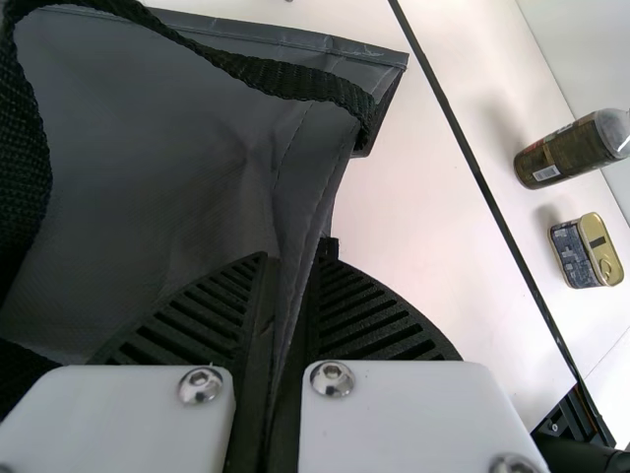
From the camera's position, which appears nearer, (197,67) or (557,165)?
(197,67)

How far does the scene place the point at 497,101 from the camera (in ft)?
1.87

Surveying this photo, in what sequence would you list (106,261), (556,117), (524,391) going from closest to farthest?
(106,261)
(524,391)
(556,117)

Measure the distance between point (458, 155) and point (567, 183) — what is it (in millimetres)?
234

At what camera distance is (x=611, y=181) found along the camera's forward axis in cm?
64.9

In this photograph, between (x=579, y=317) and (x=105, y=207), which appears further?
(x=579, y=317)

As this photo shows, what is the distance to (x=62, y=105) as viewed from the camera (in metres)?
0.23

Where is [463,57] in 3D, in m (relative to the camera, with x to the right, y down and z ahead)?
(0.217, -0.253, 0.559)

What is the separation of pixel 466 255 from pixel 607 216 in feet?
1.14

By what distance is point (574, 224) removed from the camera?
0.52 metres

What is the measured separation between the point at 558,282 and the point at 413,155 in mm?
280

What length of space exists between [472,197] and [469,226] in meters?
0.04

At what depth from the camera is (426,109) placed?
0.49 meters

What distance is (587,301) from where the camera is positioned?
1.800ft

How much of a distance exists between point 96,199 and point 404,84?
39.7cm

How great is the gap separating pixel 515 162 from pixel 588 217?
0.12 metres

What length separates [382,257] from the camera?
408 mm

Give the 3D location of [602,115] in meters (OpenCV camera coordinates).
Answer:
(0.327, -0.130, 0.432)

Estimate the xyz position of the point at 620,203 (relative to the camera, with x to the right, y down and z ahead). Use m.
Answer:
(0.523, -0.046, 0.650)

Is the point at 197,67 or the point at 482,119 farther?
the point at 482,119

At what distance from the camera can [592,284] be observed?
20.01 inches

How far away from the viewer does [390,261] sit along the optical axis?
411 mm

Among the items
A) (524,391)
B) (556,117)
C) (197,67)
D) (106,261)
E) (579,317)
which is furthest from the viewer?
(556,117)
